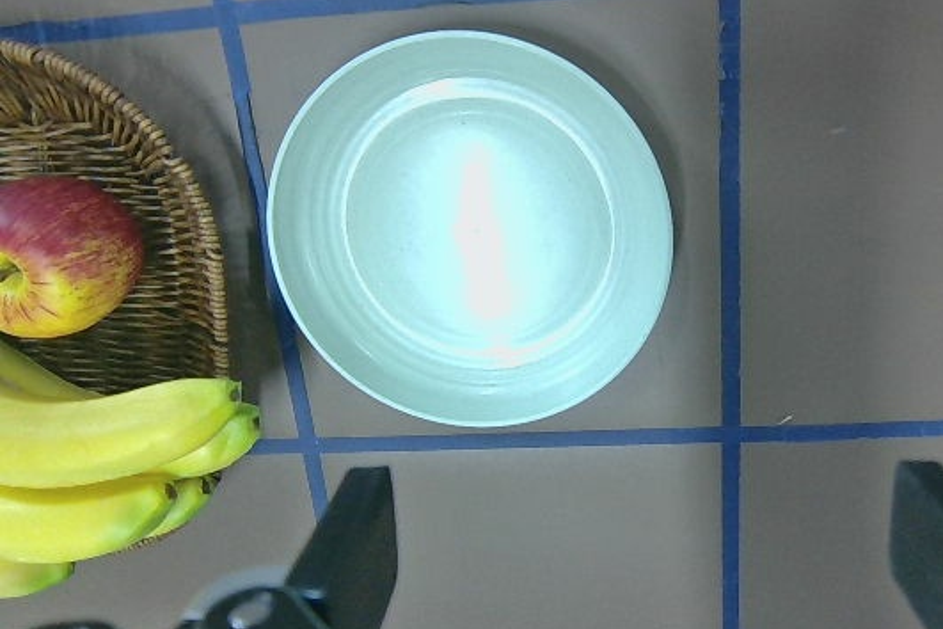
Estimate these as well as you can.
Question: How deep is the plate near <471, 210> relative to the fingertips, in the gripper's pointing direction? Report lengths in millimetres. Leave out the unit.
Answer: 260

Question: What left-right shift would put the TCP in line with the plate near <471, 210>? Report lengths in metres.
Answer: left: 0.072

